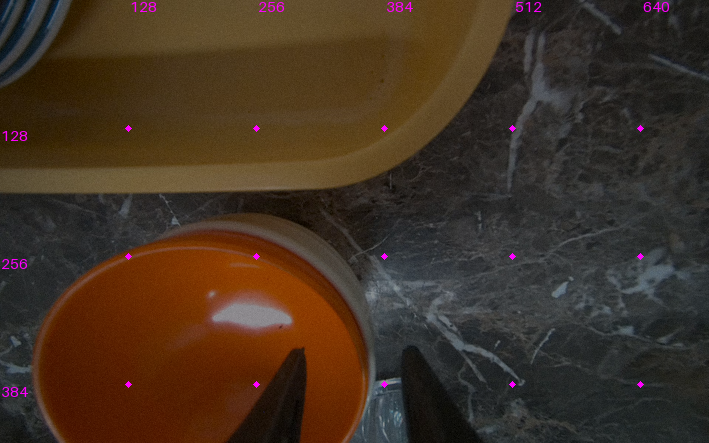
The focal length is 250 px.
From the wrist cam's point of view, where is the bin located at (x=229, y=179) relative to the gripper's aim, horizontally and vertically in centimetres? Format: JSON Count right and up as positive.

{"right_cm": -3.6, "up_cm": 6.4}

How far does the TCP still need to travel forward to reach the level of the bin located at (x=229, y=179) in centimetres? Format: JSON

{"estimate_cm": 1.0}

